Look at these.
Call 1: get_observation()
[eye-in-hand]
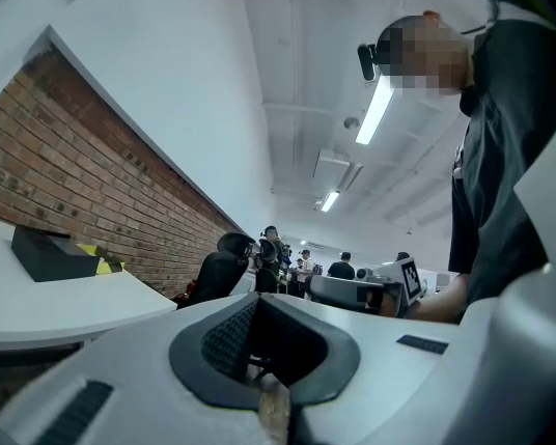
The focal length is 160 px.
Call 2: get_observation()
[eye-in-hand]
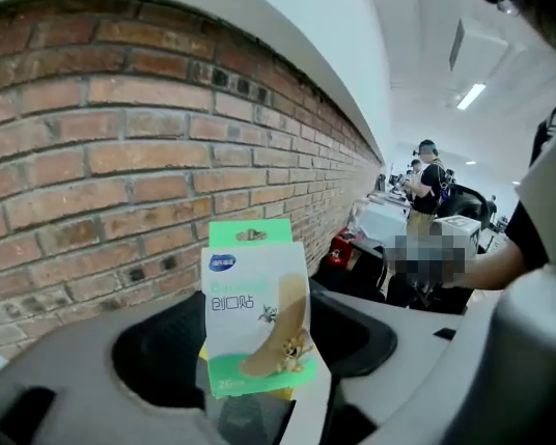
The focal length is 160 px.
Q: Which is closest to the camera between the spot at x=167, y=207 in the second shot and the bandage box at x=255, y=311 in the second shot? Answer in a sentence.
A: Measured from the camera, the closer of the spot at x=167, y=207 in the second shot and the bandage box at x=255, y=311 in the second shot is the bandage box at x=255, y=311 in the second shot.
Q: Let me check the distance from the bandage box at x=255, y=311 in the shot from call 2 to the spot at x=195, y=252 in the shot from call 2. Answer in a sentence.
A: The estimated distance from the spot at x=195, y=252 in the shot from call 2 to the bandage box at x=255, y=311 in the shot from call 2 is 0.33 m.
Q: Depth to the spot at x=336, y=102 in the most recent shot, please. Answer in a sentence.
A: The distance from the camera to the spot at x=336, y=102 in the most recent shot is 0.60 m.
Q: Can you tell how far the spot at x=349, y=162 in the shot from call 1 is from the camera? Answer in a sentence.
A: The camera is separated from the spot at x=349, y=162 in the shot from call 1 by 2.45 m.
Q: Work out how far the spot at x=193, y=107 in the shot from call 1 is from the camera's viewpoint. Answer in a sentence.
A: Seen from the camera, the spot at x=193, y=107 in the shot from call 1 lies at a depth of 0.83 m.
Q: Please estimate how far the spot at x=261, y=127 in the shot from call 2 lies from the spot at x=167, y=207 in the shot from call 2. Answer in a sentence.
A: Measured point to point, the spot at x=261, y=127 in the shot from call 2 and the spot at x=167, y=207 in the shot from call 2 are 0.33 m apart.
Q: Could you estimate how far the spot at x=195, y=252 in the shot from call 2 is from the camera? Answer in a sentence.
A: The range from the camera to the spot at x=195, y=252 in the shot from call 2 is 0.36 m.
